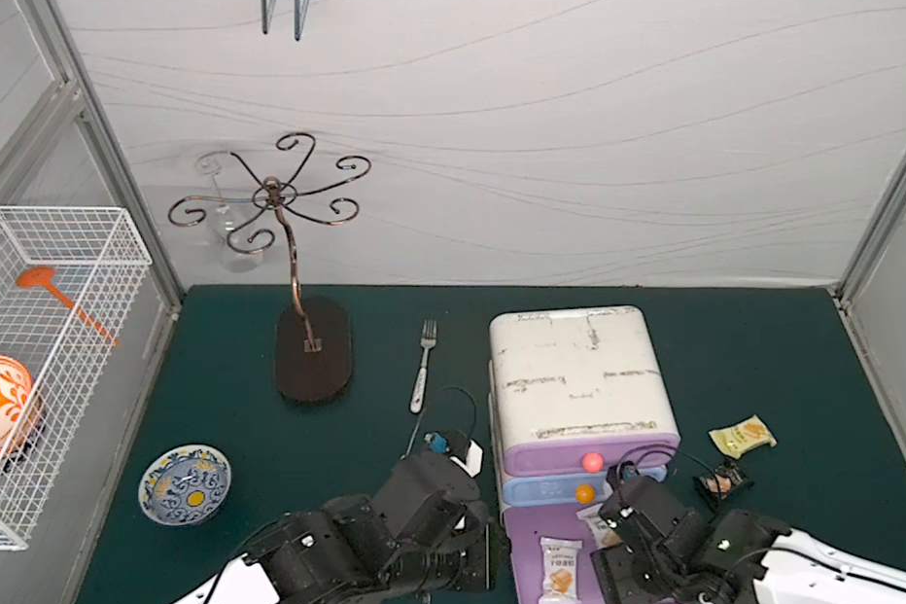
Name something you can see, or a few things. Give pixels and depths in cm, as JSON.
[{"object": "gold cookie packet two", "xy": [736, 441], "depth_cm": 103.1}, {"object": "black metal mug tree", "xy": [312, 345], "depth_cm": 112.9}, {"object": "blue yellow patterned bowl", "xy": [185, 484], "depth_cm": 97.5}, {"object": "silver fork", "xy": [428, 337], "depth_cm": 116.2}]
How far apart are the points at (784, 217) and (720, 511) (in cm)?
50.3
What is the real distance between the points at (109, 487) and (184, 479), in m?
0.15
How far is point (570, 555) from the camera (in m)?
0.90
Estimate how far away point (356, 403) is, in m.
1.10
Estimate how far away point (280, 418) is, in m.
1.08
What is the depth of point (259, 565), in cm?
49.6
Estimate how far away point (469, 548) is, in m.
0.65
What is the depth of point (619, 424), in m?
0.79
